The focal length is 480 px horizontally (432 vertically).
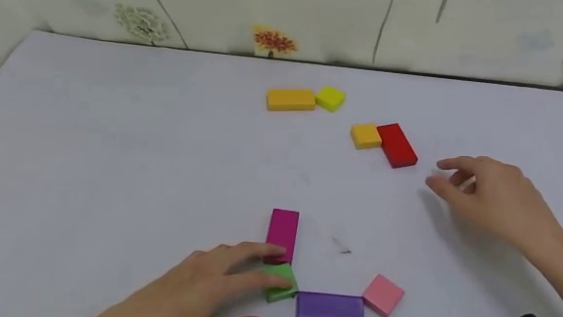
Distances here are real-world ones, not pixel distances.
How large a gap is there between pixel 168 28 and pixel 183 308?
1.349 ft

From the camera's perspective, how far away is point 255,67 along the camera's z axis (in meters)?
0.663

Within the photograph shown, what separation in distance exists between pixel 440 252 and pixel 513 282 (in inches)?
2.79

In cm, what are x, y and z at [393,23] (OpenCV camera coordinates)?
(14.3, -18.9, 59.4)

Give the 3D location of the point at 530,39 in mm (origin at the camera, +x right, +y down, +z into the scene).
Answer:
(309, -163, 581)

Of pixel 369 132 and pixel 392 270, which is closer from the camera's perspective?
pixel 392 270

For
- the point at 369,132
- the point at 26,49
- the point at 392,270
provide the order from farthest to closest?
the point at 26,49 > the point at 369,132 > the point at 392,270

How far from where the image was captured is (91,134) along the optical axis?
0.578 meters

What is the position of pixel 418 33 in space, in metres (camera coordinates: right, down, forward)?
(0.175, -0.175, 0.597)

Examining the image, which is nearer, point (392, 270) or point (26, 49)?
point (392, 270)

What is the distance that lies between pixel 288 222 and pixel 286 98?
7.40 inches

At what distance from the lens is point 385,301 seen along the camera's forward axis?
477 mm

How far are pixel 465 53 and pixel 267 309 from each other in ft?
1.365

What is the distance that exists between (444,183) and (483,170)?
0.047 meters

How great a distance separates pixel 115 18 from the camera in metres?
0.640

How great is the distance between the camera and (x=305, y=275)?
49.1 centimetres

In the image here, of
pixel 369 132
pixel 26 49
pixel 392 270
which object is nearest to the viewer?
pixel 392 270

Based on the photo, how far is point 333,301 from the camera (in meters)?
0.477

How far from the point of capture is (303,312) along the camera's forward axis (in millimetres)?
474

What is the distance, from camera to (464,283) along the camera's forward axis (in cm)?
48.9

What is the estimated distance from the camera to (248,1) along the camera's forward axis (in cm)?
57.7

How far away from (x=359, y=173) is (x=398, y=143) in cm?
6.2
